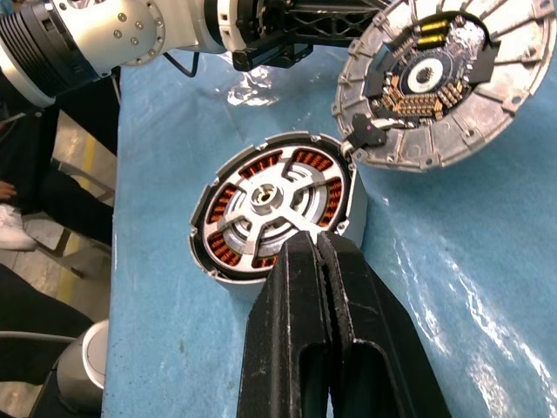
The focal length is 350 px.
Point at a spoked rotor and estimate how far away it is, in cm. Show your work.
Location: (274, 206)
Edges: (192, 251), (347, 159)
Span in the image = √((347 - 192)² + (251 - 159)²) = 180 px
Actual span ≈ 8.9 cm
Distance = focal length · actual span / span in the image = 350 · 8.9 / 180 = 17.3 cm
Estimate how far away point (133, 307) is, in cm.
22.4
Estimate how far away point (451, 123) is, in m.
0.136
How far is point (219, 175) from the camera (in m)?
0.199
